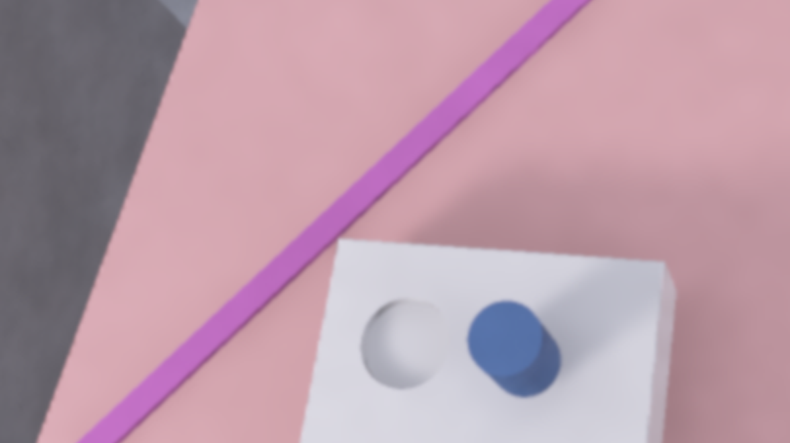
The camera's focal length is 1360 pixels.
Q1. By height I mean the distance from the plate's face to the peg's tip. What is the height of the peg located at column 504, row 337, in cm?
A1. 2.8

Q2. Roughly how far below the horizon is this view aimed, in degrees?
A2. 65

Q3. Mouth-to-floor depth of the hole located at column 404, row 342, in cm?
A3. 0.5

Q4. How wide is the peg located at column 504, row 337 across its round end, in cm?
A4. 2.0

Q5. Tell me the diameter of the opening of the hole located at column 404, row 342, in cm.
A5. 2.7

